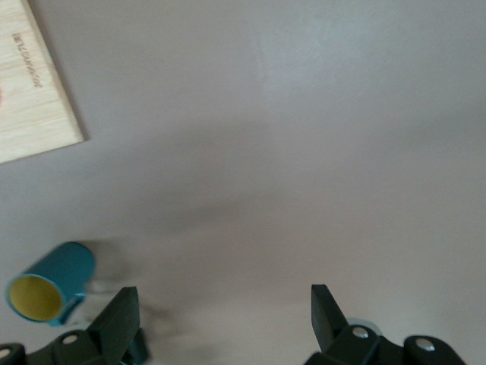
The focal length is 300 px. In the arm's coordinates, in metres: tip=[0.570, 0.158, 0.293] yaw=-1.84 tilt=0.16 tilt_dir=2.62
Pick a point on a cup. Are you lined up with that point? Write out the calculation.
Cup: pixel (44, 294)
Going straight down, the gripper lands at: (243, 170)
Offset right in the image ≈ -0.313 m
Offset up in the image ≈ -0.183 m
Image right, in the arm's axes = (cos(yaw), sin(yaw)) = (cos(-1.84), sin(-1.84)) = (-0.266, -0.964)
Image up, in the arm's axes = (-sin(yaw), cos(yaw)) = (0.964, -0.266)
Move = offset right · image right + offset up · image up = -0.313 · (-0.266, -0.964) + (-0.183) · (0.964, -0.266) = (-0.093, 0.350) m
Target = tip + move = (0.570, 0.158) + (-0.093, 0.350) = (0.477, 0.508) m
Distance to move = √((-0.093)² + 0.350²) = 0.362 m
Lined up (within 0.02 m)? 0.362 ≥ 0.02, so no
